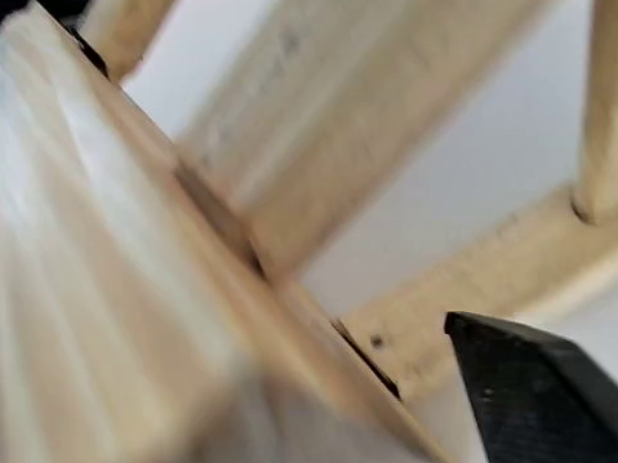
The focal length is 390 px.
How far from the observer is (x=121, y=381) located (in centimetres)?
5.8

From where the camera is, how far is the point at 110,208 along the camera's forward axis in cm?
8.5

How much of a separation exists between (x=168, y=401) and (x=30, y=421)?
22 mm

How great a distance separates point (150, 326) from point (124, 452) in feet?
0.063

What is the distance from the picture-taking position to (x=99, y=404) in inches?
2.20

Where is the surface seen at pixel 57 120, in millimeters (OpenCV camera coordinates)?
(-66, -29, 108)

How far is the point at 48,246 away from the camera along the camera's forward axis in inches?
3.19

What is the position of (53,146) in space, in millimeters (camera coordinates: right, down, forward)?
(-64, -21, 101)

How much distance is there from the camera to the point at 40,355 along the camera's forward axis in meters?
0.064

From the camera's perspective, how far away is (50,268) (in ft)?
0.252

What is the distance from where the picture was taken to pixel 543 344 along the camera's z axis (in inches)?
2.63

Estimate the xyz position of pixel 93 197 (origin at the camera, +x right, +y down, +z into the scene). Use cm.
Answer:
(-4.7, -0.7, 8.7)

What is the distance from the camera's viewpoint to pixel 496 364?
0.078m

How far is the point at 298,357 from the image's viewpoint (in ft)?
0.248

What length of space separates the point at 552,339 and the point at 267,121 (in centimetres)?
7.7

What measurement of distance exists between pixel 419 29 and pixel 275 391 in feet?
0.293
